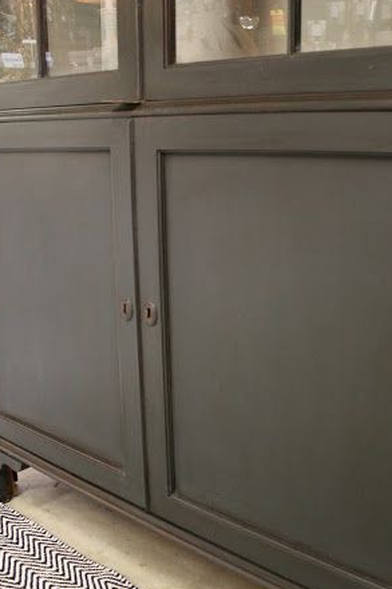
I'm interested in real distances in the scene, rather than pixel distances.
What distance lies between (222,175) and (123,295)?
0.35 meters

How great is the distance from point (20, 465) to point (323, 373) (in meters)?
0.97

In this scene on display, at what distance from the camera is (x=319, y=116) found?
1.08 m

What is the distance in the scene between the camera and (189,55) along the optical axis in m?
1.30

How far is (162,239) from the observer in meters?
1.36

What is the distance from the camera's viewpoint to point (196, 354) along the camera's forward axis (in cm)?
136

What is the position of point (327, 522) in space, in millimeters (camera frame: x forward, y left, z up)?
(1200, -215, -376)

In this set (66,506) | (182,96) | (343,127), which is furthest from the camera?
(66,506)

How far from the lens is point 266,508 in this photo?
1293 mm

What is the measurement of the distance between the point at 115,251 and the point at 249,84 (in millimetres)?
439

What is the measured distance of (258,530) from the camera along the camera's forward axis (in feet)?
4.32

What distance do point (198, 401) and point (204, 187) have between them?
15.4 inches

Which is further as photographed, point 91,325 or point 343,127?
point 91,325

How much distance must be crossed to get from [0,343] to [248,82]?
984mm

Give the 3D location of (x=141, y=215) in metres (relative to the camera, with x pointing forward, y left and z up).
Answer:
(1.38, 0.10, 0.14)

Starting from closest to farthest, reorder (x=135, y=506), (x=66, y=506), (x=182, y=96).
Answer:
1. (x=182, y=96)
2. (x=135, y=506)
3. (x=66, y=506)

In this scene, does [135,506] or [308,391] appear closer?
[308,391]

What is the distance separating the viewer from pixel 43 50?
1.57m

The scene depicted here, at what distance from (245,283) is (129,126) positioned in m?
0.37

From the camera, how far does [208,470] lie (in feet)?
4.54

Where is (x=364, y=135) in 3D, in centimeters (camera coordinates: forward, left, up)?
(103, -23, 22)

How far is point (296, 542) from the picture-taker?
4.13 feet

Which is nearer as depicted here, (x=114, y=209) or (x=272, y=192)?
(x=272, y=192)
